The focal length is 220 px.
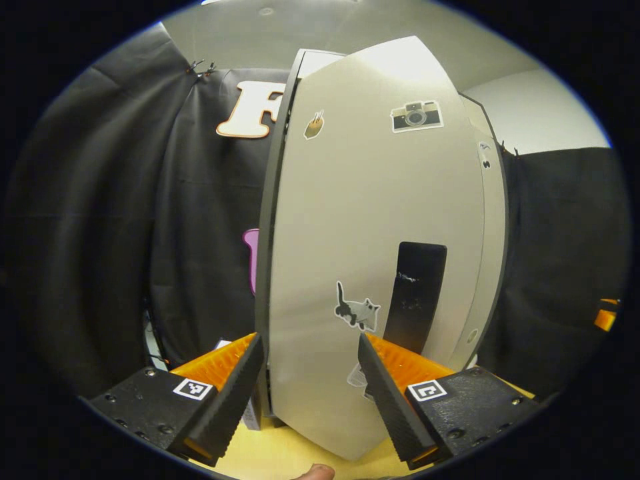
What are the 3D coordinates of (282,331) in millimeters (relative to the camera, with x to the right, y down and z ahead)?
(-50, 141, 261)

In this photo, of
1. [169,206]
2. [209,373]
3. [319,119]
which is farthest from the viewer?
[169,206]

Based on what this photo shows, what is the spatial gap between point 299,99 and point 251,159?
0.358 metres

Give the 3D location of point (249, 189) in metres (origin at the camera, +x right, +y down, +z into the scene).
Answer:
(-0.205, -0.171, 0.585)

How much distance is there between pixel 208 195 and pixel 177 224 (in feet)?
0.452

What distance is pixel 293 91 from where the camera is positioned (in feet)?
0.897

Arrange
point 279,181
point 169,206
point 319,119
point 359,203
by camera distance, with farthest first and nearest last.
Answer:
1. point 169,206
2. point 279,181
3. point 319,119
4. point 359,203

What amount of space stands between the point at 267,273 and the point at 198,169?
0.504m

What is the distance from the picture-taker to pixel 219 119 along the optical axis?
1.765 feet

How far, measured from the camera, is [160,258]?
0.504 meters

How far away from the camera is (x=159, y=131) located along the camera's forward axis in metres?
0.423

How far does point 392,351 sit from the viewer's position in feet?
0.371

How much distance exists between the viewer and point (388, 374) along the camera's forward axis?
86 mm

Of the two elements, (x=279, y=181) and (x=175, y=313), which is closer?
(x=279, y=181)

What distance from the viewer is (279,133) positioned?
0.900ft

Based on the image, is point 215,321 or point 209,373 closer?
point 209,373

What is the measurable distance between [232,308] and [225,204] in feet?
1.209

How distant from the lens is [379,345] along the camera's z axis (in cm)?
12.4

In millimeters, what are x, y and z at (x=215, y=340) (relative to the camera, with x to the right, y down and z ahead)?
(-356, 392, 594)

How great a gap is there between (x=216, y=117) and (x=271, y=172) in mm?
519

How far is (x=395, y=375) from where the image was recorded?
87 mm

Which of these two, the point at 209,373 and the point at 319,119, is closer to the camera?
the point at 209,373

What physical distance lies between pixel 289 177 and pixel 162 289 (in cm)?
56.8
